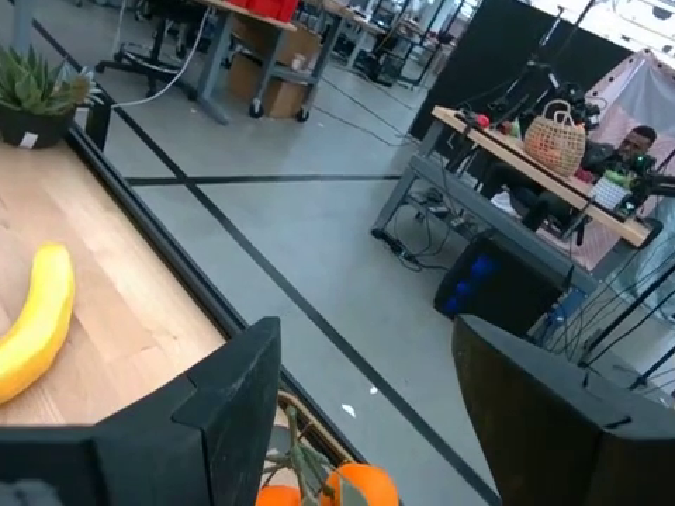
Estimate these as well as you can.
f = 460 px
Q1. Camera distance of the surface at <45, 138> in feet?
A1. 1.8 ft.

Q2. I'm trying to tell which is farther from the camera, the surface at <564, 453> or the surface at <439, 478>.
A2. The farther one is the surface at <439, 478>.

Q3. In terms of depth, which comes first from the camera: the surface at <127, 207> or the surface at <660, 70>?
A3. It's the surface at <127, 207>.

Q4. How far is the surface at <574, 305> from me, looking through this camera in feet?
A4. Close to 7.4 ft.

Q5. From this vantage point, how far off is the surface at <456, 264> in feet?
A5. The surface at <456, 264> sits about 8.0 ft away.

Q6. What's the length of the vector from the surface at <45, 138> to the surface at <127, 207> in feet?
A6. Roughly 0.5 ft.

